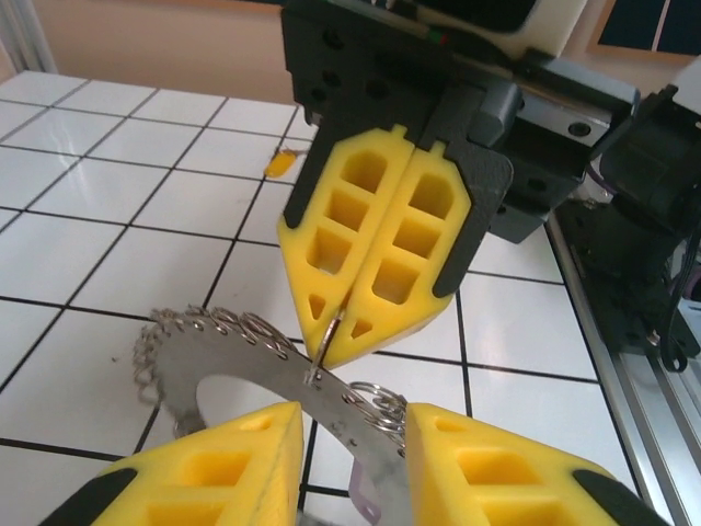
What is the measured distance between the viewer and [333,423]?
0.410 ft

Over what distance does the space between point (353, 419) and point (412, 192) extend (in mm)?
65

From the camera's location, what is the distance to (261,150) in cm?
50.9

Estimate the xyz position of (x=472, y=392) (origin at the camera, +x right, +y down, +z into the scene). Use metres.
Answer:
(0.086, 0.088, 0.298)

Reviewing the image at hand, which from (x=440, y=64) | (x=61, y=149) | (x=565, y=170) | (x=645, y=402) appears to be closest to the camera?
(x=440, y=64)

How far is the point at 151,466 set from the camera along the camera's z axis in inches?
2.60

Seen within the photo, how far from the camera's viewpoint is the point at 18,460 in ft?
0.80

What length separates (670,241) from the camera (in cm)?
34.9

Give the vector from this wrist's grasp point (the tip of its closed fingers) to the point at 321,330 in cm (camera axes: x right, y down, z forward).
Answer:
(-0.9, -1.7, 2.2)

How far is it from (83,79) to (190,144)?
250 mm

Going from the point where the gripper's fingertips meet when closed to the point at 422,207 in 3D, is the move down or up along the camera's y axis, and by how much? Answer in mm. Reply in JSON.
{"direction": "up", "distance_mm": 51}

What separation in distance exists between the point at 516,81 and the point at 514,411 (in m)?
0.23

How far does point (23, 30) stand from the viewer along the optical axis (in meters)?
0.62

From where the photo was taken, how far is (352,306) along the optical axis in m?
0.12

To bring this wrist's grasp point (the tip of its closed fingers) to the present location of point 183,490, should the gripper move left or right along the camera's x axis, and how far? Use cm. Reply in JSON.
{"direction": "left", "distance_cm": 2.5}

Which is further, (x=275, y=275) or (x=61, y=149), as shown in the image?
(x=61, y=149)

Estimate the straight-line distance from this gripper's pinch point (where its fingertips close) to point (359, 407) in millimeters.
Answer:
25

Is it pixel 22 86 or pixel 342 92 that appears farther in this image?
pixel 22 86

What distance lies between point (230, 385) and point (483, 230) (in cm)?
22.7

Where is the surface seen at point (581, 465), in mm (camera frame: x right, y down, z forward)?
(36, 31, 66)

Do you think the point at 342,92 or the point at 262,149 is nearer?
the point at 342,92

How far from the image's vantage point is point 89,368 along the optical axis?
0.944 feet

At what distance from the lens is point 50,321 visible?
0.31m

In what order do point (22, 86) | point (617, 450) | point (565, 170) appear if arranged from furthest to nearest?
point (22, 86)
point (617, 450)
point (565, 170)

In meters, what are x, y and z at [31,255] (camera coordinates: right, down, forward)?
(-0.264, -0.008, 0.357)

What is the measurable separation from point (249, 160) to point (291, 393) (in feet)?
1.34

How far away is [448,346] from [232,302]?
16.9 cm
